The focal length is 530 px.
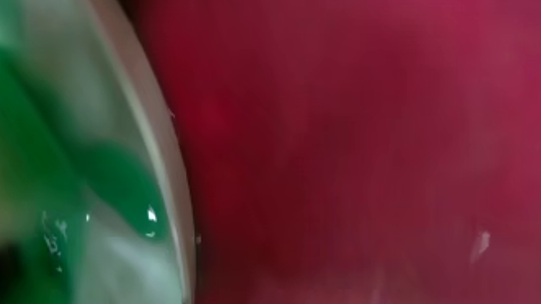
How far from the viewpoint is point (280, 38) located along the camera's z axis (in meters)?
0.087

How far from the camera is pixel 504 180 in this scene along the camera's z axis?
86 millimetres

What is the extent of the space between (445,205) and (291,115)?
29 mm

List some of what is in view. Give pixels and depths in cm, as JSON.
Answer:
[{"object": "plate", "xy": [61, 66], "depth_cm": 9.7}, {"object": "tray", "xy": [406, 165], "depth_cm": 9.0}]

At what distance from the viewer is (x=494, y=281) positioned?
3.68 inches

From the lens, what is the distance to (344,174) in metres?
0.093

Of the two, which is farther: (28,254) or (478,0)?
(28,254)

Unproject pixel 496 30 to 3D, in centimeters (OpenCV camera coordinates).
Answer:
(3.0, -1.7, 7.9)

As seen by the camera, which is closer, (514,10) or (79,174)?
(514,10)

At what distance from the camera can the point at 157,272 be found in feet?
0.363

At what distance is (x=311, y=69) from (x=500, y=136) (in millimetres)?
30

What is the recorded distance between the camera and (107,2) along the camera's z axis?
0.091 metres

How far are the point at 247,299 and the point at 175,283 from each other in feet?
0.051

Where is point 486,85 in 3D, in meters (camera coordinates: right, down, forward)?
(0.030, -0.009, 0.082)

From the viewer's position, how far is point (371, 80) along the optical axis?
8.6 centimetres

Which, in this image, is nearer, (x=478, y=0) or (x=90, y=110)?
(x=478, y=0)

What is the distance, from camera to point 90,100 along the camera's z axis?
9.9 cm

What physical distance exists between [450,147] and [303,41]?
2.8 centimetres
